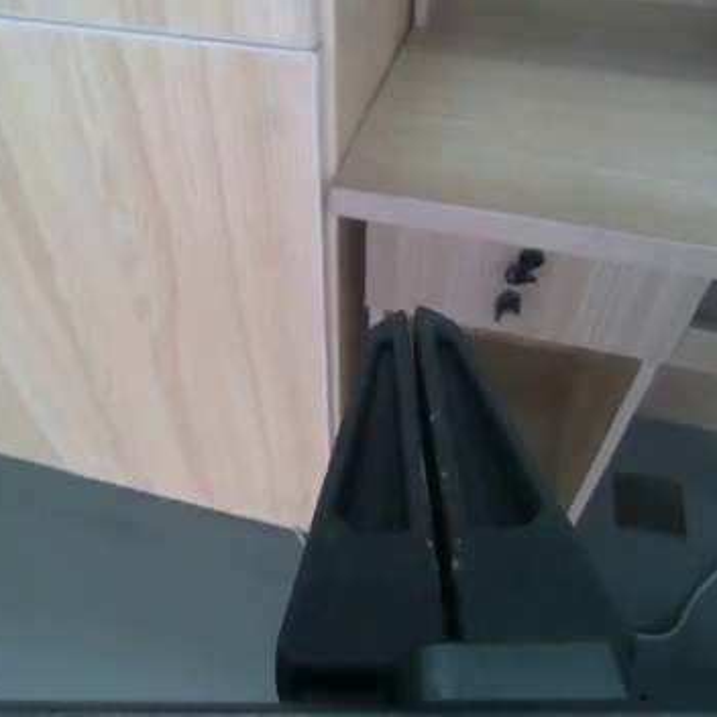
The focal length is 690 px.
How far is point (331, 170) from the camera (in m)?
0.533
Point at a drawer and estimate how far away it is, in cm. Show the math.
Position in the image: (614, 308)
Opposite edges: (368, 266), (689, 321)
Span in pixels = √((689 − 368)² + (321 − 266)²) = 326 px
Real span ≈ 26.6 cm
Depth = focal length × real span ÷ span in pixels = 690 × 26.6 ÷ 326 = 56.3 cm
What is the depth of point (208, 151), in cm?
53.1
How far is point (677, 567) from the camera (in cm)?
100.9
